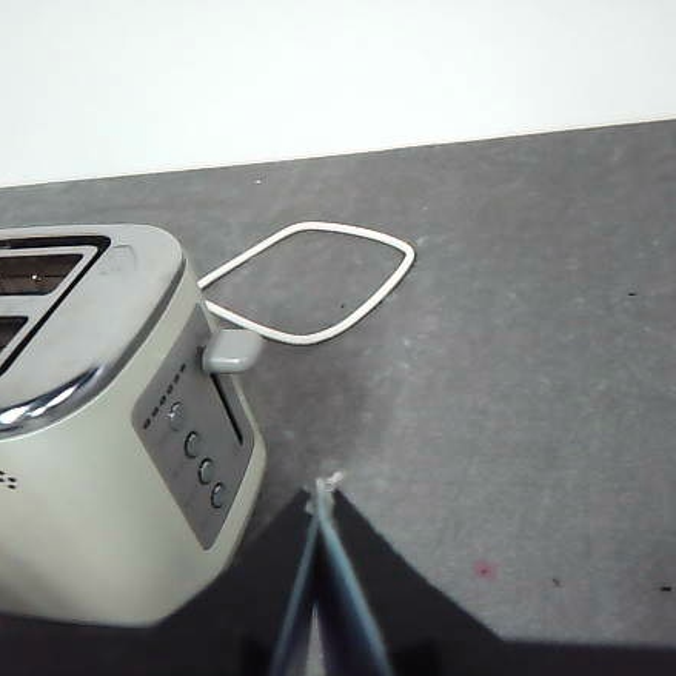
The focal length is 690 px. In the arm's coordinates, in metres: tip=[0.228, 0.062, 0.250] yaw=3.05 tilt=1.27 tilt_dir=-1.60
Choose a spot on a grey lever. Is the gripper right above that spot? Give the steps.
Grey lever: at (231, 353)
Going straight down, the gripper lands: below the image
Offset right in the image: about -0.070 m
Offset up in the image: about 0.188 m
Image right, in the arm's axes = (cos(yaw), sin(yaw)) = (cos(3.05), sin(3.05)) = (-0.996, 0.091)
Image up, in the arm's axes = (-sin(yaw), cos(yaw)) = (-0.091, -0.996)
Move = offset right * image right + offset up * image up = -0.070 * (-0.996, 0.091) + 0.188 * (-0.091, -0.996) = (0.053, -0.194) m
New position = tip + move = (0.228, 0.062) + (0.053, -0.194) = (0.281, -0.132) m
Length of the move = sqrt(0.053^2 + (-0.194)^2) = 0.201 m
Lined up (within 0.02 m)? 0.201 >= 0.02, so no
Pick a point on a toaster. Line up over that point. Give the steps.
Toaster: at (46, 445)
Going straight down, the gripper lands: below the image
Offset right in the image: about -0.132 m
Offset up in the image: about 0.112 m
Image right, in the arm's axes = (cos(yaw), sin(yaw)) = (cos(3.05), sin(3.05)) = (-0.996, 0.091)
Image up, in the arm's axes = (-sin(yaw), cos(yaw)) = (-0.091, -0.996)
Move = offset right * image right + offset up * image up = -0.132 * (-0.996, 0.091) + 0.112 * (-0.091, -0.996) = (0.121, -0.124) m
New position = tip + move = (0.228, 0.062) + (0.121, -0.124) = (0.349, -0.062) m
Length of the move = sqrt(0.121^2 + (-0.124)^2) = 0.173 m
Lined up before the move (within 0.02 m)? 0.173 >= 0.02, so no
